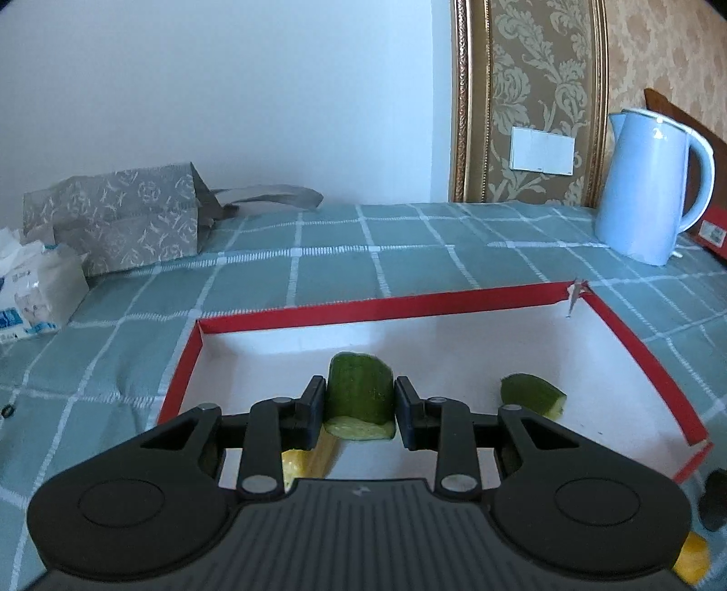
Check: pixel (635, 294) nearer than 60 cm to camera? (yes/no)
yes

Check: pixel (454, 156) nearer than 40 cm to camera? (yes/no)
no

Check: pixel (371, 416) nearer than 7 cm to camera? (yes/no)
no

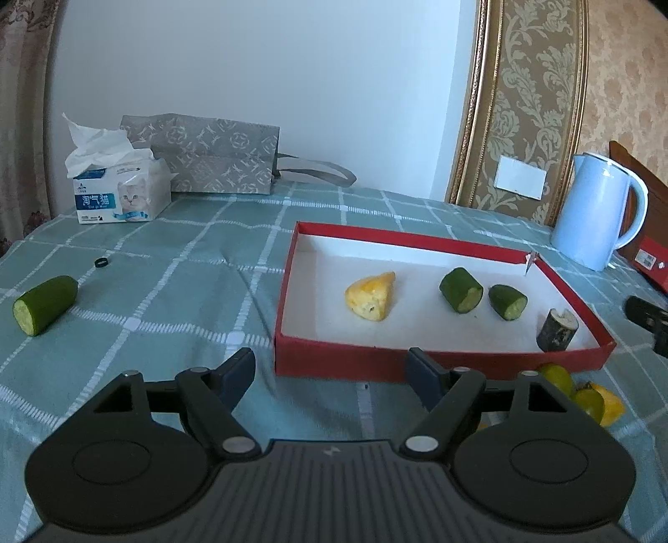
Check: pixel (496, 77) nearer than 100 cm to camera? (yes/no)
yes

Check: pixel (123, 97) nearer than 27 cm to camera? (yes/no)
no

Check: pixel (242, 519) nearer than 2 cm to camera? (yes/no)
no

